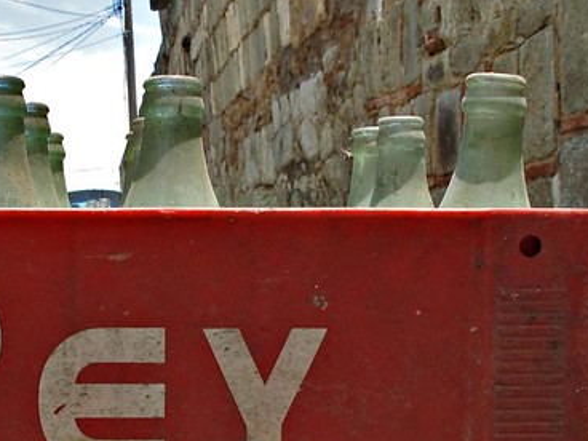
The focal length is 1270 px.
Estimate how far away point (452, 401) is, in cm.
51.9
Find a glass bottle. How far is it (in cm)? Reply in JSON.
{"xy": [491, 146], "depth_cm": 59.3}
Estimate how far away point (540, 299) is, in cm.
51.4
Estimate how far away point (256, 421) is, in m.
0.520
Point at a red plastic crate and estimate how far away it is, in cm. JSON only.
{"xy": [77, 377], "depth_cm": 51.8}
